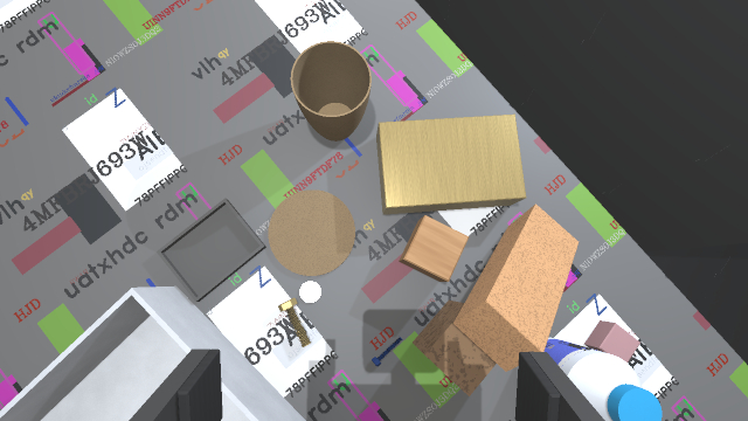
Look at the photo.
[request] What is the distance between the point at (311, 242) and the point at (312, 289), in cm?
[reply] 4.6 centimeters
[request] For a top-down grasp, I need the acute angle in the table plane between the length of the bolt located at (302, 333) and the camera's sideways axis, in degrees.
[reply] 63 deg
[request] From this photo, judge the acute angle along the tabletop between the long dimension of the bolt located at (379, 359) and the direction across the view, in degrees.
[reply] 42 deg
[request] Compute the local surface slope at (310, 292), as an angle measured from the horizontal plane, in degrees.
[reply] 0 deg
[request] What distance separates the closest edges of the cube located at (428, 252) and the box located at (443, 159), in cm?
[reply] 0.9 centimeters
